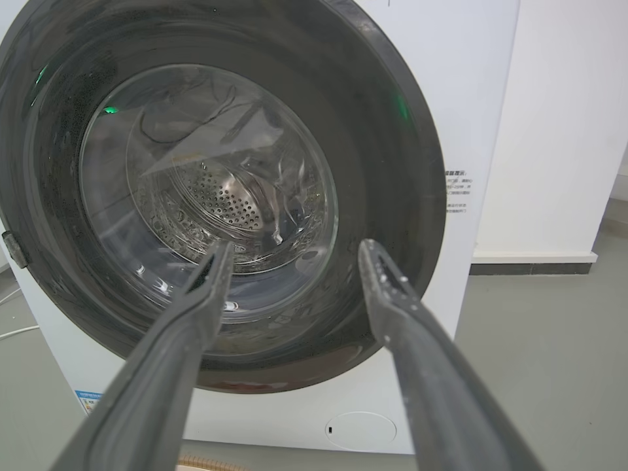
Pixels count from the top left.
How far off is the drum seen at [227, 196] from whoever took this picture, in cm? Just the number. 41.0
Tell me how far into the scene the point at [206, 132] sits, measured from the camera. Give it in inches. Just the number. 14.1
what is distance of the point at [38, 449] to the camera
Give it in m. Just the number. 0.583
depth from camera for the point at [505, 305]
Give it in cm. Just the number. 90.5
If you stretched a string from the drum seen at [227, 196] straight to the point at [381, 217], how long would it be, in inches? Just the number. 8.0
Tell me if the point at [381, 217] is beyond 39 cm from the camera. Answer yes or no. no
